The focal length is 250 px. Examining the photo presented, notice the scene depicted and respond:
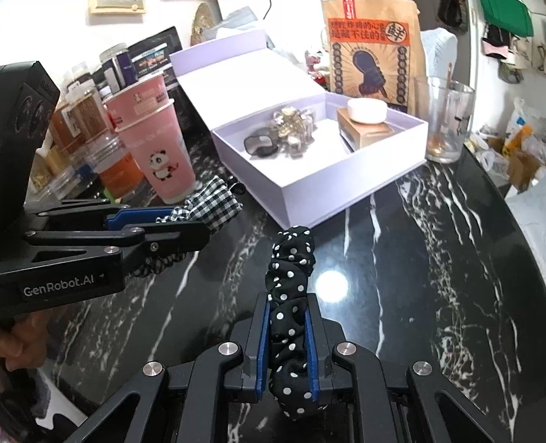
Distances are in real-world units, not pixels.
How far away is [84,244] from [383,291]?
0.655ft

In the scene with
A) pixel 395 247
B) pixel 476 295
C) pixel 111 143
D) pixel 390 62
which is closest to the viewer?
pixel 476 295

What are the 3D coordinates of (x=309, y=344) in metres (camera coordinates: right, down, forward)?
(0.012, 0.043, 0.079)

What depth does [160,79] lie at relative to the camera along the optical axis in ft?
0.797

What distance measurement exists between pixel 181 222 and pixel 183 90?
403 mm

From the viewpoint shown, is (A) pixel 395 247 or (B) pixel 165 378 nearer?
(B) pixel 165 378

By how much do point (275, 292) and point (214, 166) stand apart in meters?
0.325

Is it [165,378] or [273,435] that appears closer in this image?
[165,378]

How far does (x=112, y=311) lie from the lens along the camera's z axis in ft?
0.719

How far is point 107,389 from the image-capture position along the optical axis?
15.2 centimetres

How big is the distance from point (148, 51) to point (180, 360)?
0.567m

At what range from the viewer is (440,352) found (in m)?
0.127

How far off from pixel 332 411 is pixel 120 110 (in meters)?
0.348

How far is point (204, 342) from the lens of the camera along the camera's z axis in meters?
0.178

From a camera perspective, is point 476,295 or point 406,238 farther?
point 406,238

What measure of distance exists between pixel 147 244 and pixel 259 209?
177 millimetres

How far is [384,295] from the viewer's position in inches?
6.86

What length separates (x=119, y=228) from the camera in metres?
0.141

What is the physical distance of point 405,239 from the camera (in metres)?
0.208

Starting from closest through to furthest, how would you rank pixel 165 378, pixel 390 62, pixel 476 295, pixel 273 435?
pixel 165 378 → pixel 273 435 → pixel 476 295 → pixel 390 62

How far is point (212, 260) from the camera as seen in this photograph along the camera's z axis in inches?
9.56

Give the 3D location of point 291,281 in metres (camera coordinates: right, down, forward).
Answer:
(0.008, 0.027, 0.110)

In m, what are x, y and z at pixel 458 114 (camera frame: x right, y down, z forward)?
(0.221, -0.135, 0.220)
